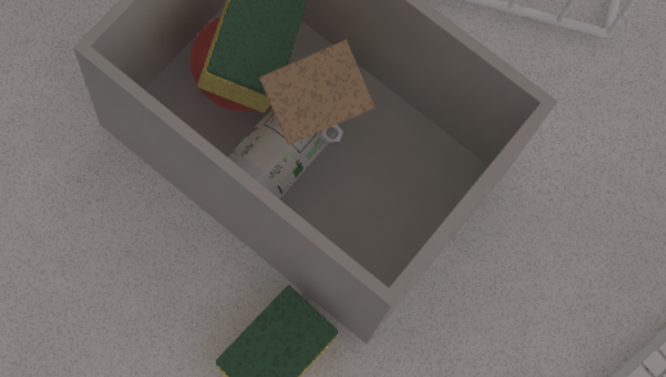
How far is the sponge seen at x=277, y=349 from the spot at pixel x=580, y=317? 10.3 in
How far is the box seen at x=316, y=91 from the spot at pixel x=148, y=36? 7.1 in
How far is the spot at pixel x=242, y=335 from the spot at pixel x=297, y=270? 2.7 in
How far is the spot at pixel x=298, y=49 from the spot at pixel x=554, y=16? 9.2 in
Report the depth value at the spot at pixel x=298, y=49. 41.3 in
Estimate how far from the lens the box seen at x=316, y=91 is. 33.2 in
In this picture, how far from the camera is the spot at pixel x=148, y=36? 37.2 in
